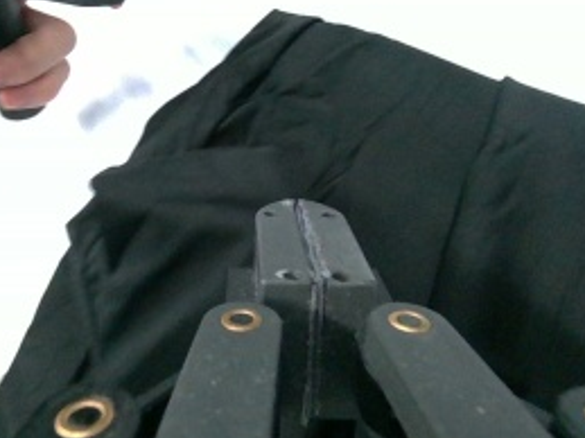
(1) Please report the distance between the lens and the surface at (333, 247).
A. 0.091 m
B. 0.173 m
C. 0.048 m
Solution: A. 0.091 m
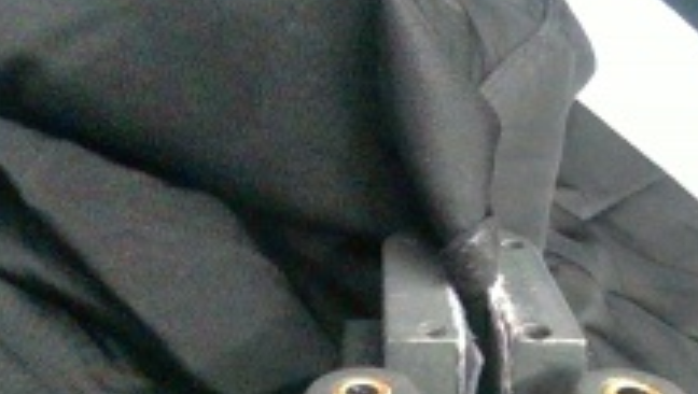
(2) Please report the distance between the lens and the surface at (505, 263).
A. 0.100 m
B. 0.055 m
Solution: A. 0.100 m
